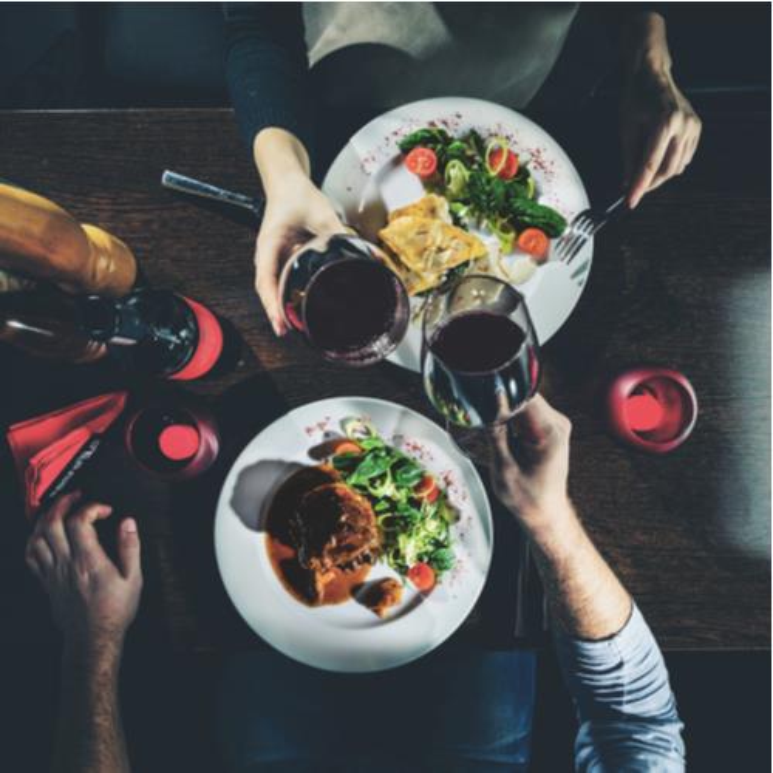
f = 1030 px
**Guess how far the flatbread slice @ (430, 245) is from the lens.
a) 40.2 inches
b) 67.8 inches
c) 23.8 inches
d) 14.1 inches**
a

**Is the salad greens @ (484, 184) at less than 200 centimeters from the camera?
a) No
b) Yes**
b

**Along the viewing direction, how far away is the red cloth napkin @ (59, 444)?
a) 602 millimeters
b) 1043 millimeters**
b

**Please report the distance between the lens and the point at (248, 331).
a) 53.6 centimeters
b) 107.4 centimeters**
b

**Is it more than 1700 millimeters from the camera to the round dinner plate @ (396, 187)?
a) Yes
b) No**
b

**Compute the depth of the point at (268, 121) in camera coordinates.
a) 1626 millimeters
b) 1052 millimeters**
b

